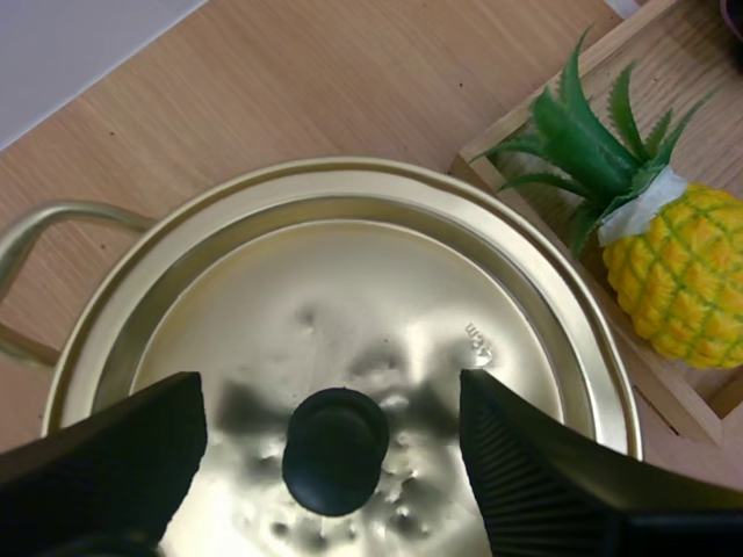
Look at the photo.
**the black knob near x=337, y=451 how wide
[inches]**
About 0.9 in, judging by the image.

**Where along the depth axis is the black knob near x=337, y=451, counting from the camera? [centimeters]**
10.3 cm.

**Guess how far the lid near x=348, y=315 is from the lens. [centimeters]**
13.6 cm from the camera.

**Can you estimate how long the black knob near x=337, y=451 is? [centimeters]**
It's about 3.4 cm long.

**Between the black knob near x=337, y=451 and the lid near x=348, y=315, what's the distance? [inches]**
My estimate is 1.7 in.

